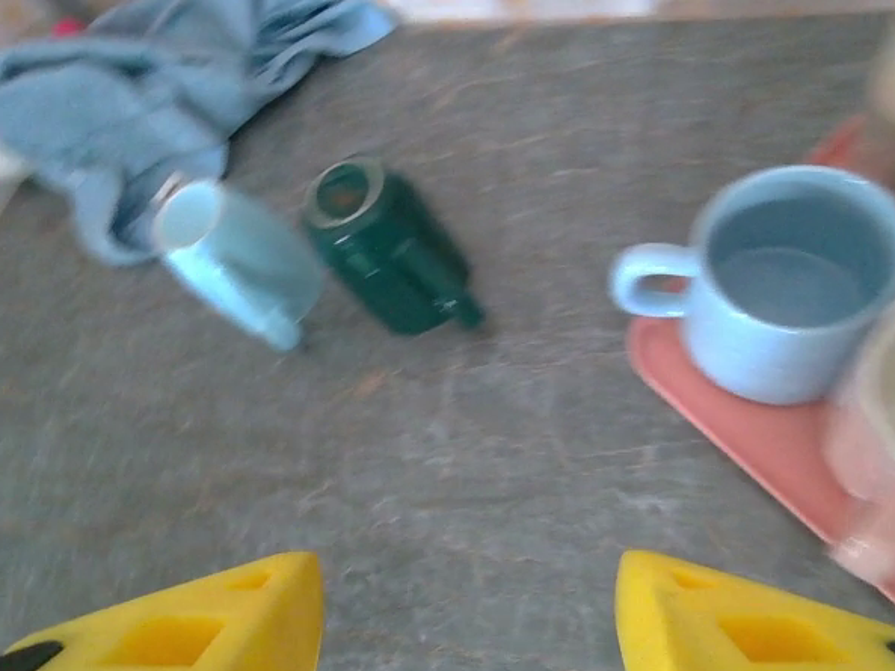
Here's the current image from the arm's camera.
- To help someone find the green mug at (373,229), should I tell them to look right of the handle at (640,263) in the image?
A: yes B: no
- B
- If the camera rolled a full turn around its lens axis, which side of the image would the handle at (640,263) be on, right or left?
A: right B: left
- A
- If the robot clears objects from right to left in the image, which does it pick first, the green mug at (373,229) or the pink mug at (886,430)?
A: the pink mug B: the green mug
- A
